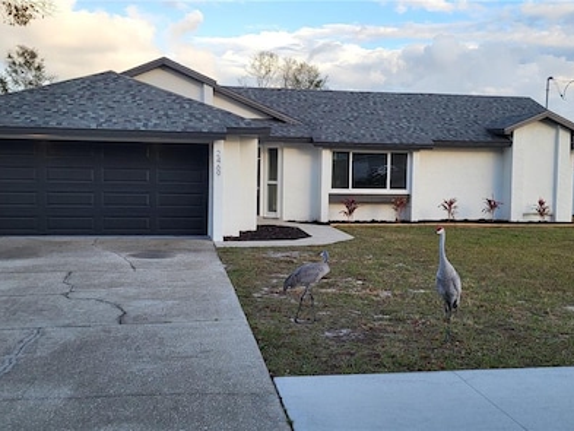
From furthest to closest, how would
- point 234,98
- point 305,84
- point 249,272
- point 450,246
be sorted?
1. point 305,84
2. point 234,98
3. point 450,246
4. point 249,272

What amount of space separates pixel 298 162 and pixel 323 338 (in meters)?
13.8

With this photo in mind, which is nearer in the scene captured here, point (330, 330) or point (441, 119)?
point (330, 330)

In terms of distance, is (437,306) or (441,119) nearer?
(437,306)

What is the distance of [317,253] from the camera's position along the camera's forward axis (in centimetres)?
1323

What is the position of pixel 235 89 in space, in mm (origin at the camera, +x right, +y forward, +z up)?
(-1704, 23070, 4205)

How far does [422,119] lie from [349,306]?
14949mm

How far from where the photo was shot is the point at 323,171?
19770mm

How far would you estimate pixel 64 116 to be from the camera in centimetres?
1459

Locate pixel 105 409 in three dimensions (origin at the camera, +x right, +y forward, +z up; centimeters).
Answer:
(-123, 472, -132)

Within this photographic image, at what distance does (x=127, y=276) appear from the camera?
10.2m

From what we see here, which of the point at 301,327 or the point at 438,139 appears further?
the point at 438,139

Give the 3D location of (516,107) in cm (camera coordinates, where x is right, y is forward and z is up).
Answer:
(801, 2369, 378)

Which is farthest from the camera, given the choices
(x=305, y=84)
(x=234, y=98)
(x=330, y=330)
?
(x=305, y=84)

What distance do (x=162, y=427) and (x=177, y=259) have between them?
25.5 ft

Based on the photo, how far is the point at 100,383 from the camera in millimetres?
5275

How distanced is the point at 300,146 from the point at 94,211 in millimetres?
6901

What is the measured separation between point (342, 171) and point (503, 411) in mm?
15799

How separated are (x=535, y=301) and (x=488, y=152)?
13.4 m

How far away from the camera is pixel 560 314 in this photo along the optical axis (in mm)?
7822

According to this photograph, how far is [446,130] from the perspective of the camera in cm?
2115

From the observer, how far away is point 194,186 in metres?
15.8

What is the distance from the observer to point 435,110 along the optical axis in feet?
75.6
